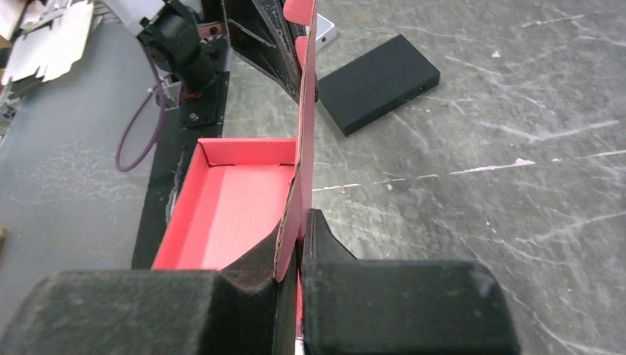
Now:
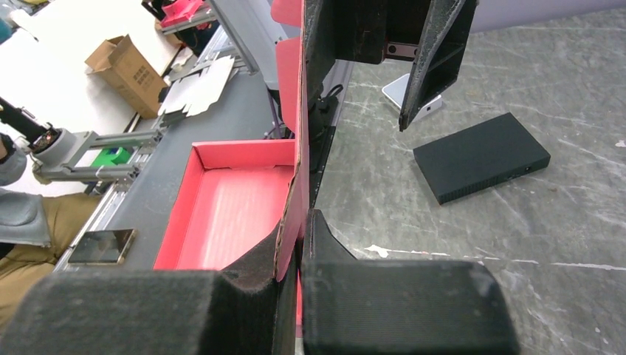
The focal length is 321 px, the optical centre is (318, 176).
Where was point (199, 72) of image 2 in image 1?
[49, 24]
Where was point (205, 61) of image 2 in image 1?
[55, 10]
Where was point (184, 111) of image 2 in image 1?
[38, 75]
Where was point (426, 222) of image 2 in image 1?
[335, 157]
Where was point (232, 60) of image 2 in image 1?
[90, 6]
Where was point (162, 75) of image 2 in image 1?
[10, 36]
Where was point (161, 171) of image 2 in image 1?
[24, 154]
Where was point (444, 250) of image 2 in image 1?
[354, 180]
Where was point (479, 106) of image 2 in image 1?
[372, 31]
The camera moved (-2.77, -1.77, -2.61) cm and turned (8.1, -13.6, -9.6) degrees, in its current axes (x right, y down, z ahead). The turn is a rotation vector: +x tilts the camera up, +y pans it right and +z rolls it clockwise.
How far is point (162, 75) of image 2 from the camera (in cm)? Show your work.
Same point in image 1: (10, 36)
Lens distortion: small
Corrected for the turn = (10, 36) rotated by (-8.1, 13.6, 9.6) degrees = (159, 71)
Parallax in y = 71 - 75 = -4 px, too small to triangulate
Depth by eye: about 303.6 cm
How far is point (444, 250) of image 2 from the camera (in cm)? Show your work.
Same point in image 1: (354, 180)
Lens distortion: small
Corrected for the turn = (354, 180) rotated by (-8.1, 13.6, 9.6) degrees = (430, 240)
Parallax in x = 430 - 444 = -14 px
Pixels from centre = 430 - 318 = 112 px
Depth = (focal length * move right - pixels from centre * move ahead) / parallax = (321 * (-2.77) - 112 * (-2.61)) / (-14) = (-889.17 - (-292.32)) / (-14) = -596.85 / (-14) = 42.6 cm
